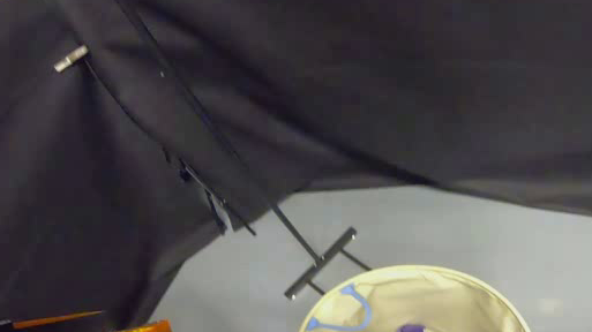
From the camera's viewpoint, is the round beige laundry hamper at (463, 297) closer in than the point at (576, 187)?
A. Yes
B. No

A

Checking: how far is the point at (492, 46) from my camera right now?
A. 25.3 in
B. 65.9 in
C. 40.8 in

A

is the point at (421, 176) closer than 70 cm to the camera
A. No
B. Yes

A

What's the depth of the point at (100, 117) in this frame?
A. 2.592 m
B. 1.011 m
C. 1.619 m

B

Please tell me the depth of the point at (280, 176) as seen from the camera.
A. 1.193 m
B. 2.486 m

A

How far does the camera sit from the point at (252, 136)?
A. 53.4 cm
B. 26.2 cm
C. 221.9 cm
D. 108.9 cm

D

